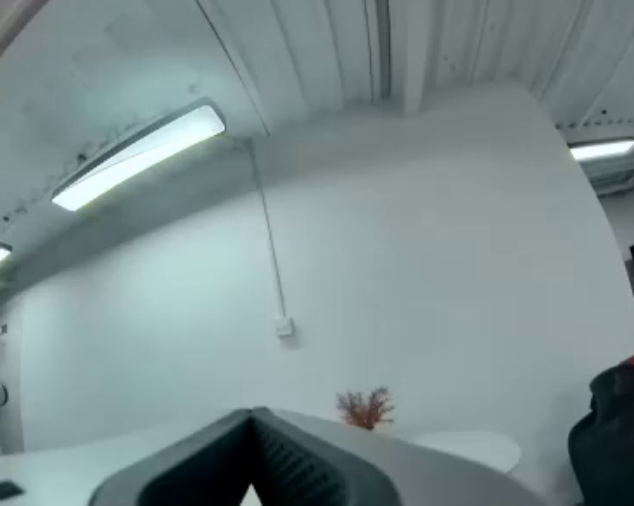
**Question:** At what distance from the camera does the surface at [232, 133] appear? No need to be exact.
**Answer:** I'd say 164 centimetres.

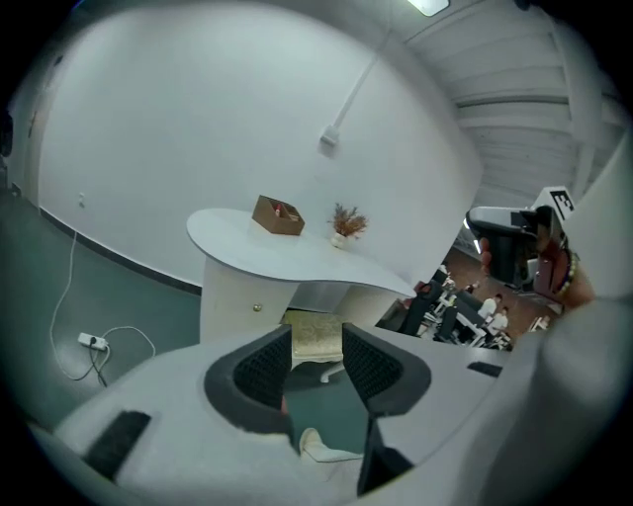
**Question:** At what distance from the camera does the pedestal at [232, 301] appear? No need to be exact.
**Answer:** I'd say 41 centimetres.

